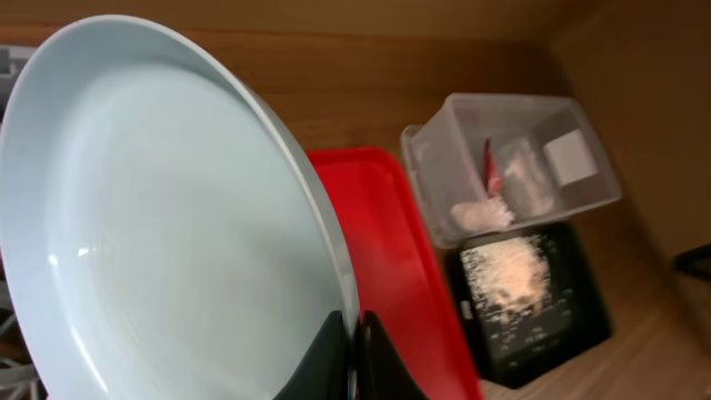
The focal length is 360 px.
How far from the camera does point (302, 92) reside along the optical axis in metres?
0.477

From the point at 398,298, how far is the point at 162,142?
0.346 meters

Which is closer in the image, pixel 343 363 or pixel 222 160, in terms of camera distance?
pixel 343 363

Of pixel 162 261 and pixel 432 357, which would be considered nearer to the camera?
pixel 162 261

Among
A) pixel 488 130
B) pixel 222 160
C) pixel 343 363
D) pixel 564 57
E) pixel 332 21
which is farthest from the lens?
pixel 564 57

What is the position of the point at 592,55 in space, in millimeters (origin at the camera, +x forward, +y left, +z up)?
(782, -519, 321)

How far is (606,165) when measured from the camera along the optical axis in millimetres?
583

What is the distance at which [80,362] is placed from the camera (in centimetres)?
17.4

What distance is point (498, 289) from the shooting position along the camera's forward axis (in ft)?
1.671

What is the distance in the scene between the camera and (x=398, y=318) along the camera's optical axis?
1.393 ft

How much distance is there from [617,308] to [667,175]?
308 mm

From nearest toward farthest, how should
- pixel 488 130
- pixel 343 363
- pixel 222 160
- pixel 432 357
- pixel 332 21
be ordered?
pixel 343 363
pixel 222 160
pixel 432 357
pixel 332 21
pixel 488 130

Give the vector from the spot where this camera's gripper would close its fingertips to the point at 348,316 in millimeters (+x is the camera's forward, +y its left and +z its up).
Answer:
(-11, 1, 7)

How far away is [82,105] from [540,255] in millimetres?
609

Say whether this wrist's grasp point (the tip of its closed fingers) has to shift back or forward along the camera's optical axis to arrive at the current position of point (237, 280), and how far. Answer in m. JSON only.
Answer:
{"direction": "forward", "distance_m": 0.048}

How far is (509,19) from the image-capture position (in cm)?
69.5

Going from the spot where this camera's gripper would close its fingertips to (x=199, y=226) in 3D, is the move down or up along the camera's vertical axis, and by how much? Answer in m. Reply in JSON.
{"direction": "up", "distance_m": 0.024}

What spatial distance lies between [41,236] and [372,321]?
0.591ft

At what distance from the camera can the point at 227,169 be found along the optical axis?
0.427 feet

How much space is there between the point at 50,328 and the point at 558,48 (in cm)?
100.3

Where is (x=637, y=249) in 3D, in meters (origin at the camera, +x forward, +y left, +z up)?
(0.728, -0.574, -0.098)

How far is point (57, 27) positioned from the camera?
36.0 centimetres

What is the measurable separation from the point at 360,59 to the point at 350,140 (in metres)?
0.149

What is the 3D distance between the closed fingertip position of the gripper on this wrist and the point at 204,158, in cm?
8.5

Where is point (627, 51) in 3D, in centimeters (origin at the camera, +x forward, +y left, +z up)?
(72.7, -55.3, 30.6)

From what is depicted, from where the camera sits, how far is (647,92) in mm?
716

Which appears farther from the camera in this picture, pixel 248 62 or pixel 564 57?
pixel 564 57
